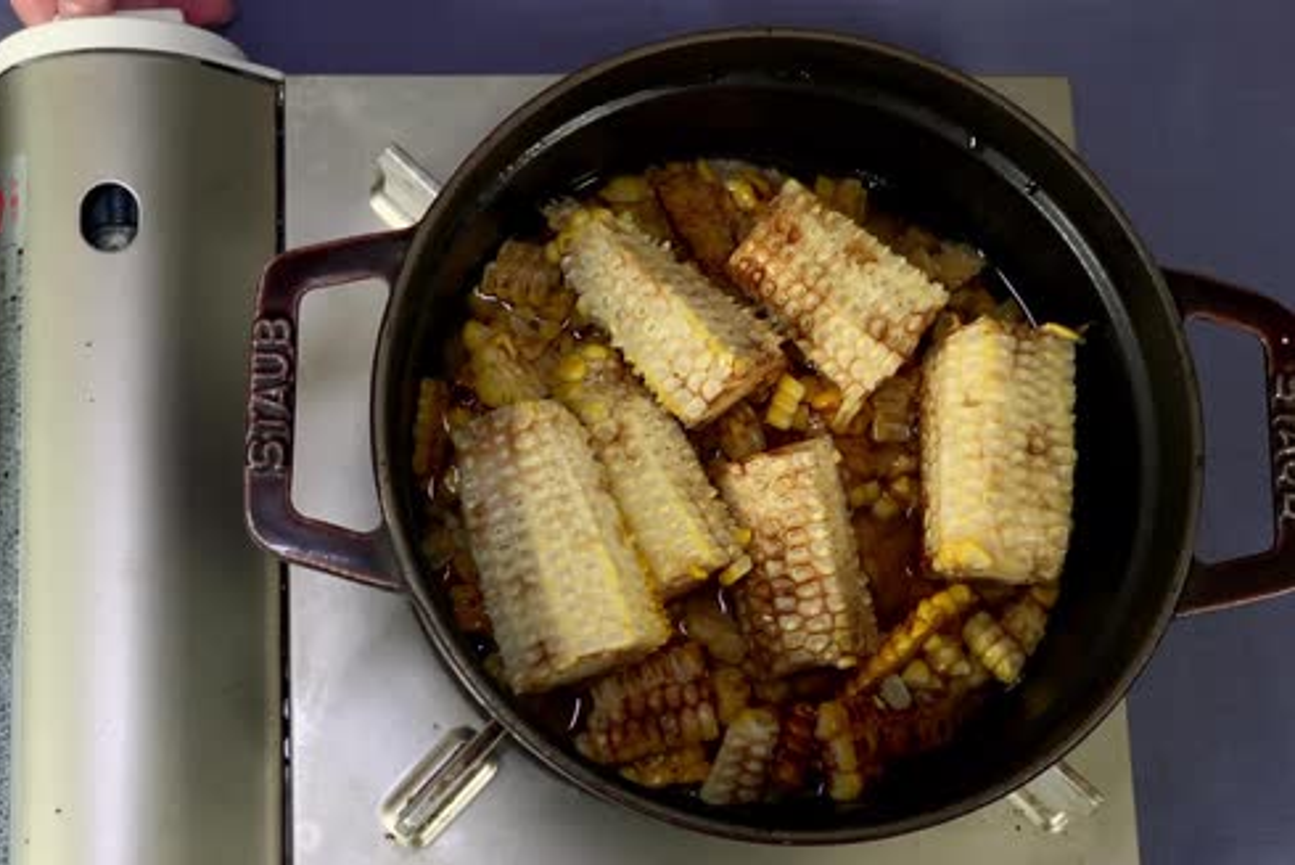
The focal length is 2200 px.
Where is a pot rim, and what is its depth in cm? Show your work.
Pixel: (609, 781)
Opposite edges: (371, 416), (1195, 519)
Size in pixels = sqrt((1195 - 371)^2 + (519 - 416)^2) = 830 px
True size: about 23.7 cm
Distance = focal length * true size / size in pixels = 2200 * 23.7 / 830 = 62.8 cm
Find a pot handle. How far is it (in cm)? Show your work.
Pixel: (284, 400)
Opposite edges: (302, 564), (310, 247)
Size in pixels = sqrt((310 - 302)^2 + (564 - 247)^2) = 317 px
True size: about 9.4 cm
Distance = focal length * true size / size in pixels = 2200 * 9.4 / 317 = 65.2 cm
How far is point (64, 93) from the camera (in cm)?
73.2
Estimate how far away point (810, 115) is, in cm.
73.4
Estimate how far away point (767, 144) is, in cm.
75.5
